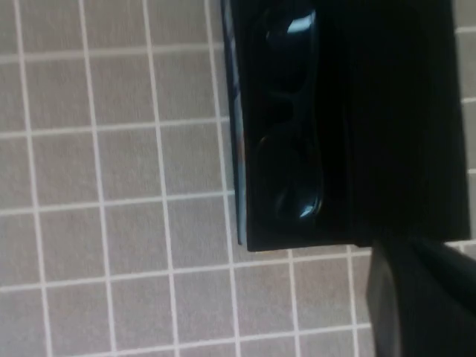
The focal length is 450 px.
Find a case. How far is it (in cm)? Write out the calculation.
Location: (386, 120)
Edge pixels: (231, 127), (461, 112)
Size in the image = √((461 - 231)² + (127 - 112)²) = 230 px
Physical size ≈ 13.7 cm
Distance = focal length × physical size / size in the image = 450 × 13.7 / 230 = 26.8 cm
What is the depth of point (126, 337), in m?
0.286
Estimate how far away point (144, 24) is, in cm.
28.5
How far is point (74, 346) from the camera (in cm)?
28.3
